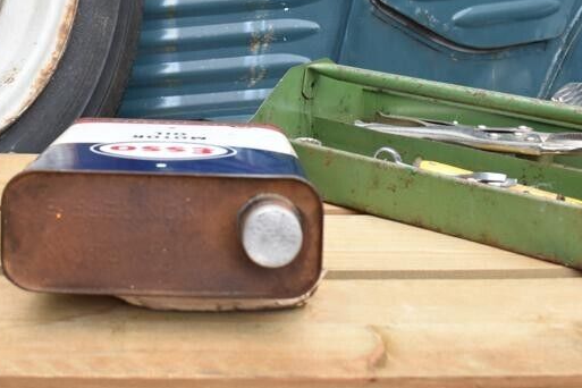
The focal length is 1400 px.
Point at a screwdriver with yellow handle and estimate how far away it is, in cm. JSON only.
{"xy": [498, 183], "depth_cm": 111.3}
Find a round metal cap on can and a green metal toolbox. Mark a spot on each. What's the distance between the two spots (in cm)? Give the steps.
Round metal cap on can: pixel (271, 232), depth ≈ 88.5 cm
Green metal toolbox: pixel (504, 214), depth ≈ 104.3 cm
Gap in the image plane ≈ 18.3 cm
Depth gap = 104.3 − 88.5 = 15.8 cm
Straight-line distance = √(gap in the image plane² + depth gap²) = √(18.3² + 15.8²) = 24.2 cm
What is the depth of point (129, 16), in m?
1.36
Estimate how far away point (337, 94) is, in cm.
130.6
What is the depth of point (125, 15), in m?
1.36
